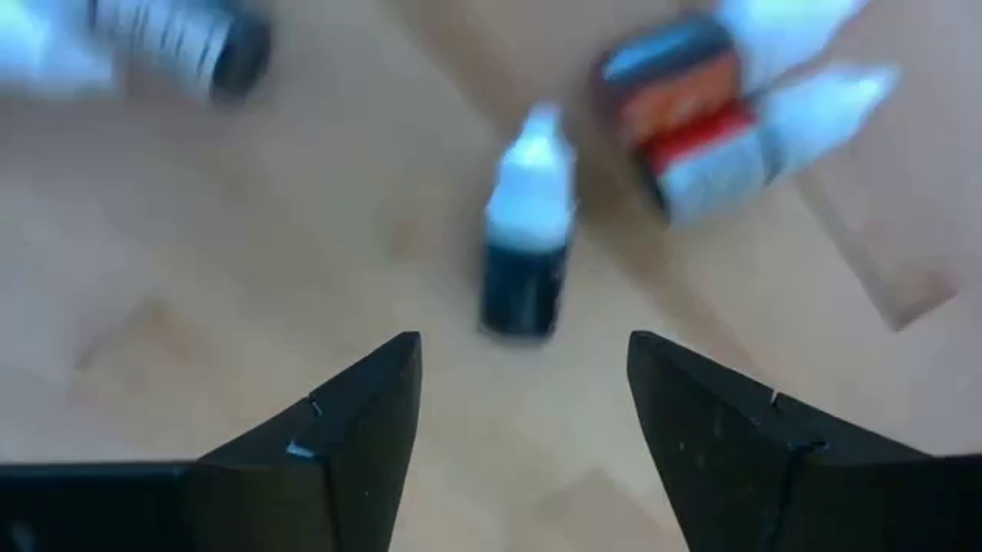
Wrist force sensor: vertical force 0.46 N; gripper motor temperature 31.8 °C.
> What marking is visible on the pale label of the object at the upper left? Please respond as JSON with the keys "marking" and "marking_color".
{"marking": "short stripes or lines", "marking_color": "dark"}
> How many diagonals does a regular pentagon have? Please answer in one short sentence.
A regular pentagon has five diagonals.
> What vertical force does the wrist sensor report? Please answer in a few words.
0.46 N
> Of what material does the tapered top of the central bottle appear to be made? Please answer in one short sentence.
It appears to be made of plastic.
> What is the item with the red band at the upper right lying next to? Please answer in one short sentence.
It is lying next to another small bottle with a pale, pointed top.
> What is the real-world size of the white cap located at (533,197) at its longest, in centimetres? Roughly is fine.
Roughly 3 centimetres at its longest.
